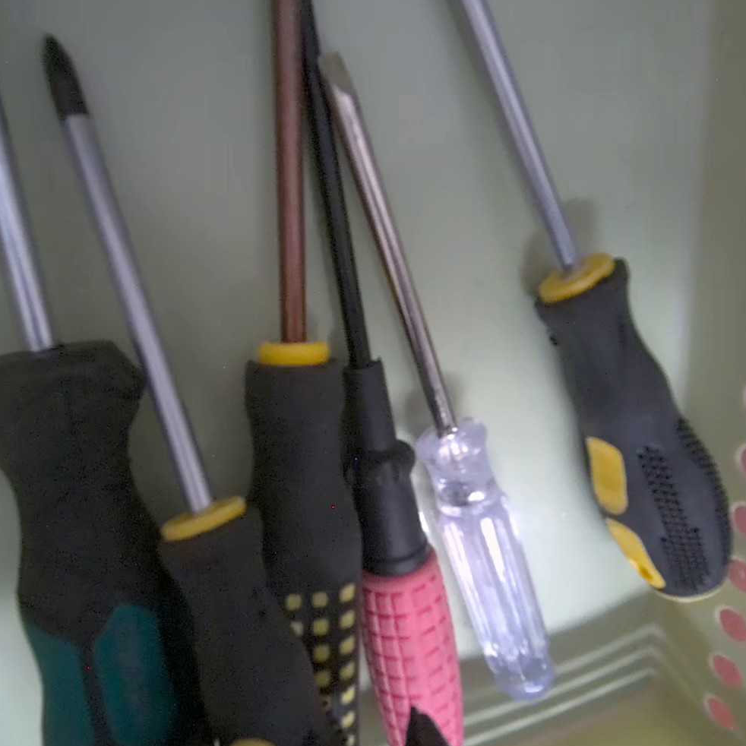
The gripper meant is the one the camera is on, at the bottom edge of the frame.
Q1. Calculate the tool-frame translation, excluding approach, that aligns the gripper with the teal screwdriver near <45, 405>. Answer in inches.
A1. 1.7 inches to the left and 2.2 inches up

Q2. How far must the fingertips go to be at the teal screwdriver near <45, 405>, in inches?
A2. around 2.8 inches

